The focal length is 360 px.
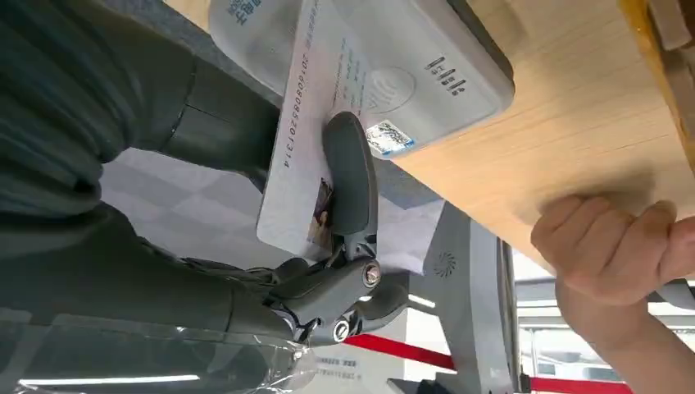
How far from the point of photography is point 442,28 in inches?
5.07

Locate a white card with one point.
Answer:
(297, 123)

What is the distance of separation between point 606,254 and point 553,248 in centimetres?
3.8

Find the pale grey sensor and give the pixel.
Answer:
(442, 61)

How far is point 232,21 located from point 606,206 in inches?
11.50

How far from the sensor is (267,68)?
0.158 metres

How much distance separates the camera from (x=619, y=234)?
0.262 metres

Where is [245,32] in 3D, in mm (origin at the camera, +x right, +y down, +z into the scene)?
(-42, -68, 144)

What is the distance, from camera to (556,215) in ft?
0.973

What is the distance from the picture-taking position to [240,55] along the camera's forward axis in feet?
0.509

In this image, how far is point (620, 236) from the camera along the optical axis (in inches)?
10.30

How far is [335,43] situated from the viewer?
12.5cm

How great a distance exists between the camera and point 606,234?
267 millimetres

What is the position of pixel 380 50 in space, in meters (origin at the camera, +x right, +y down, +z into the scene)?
(0.013, -0.058, 0.139)
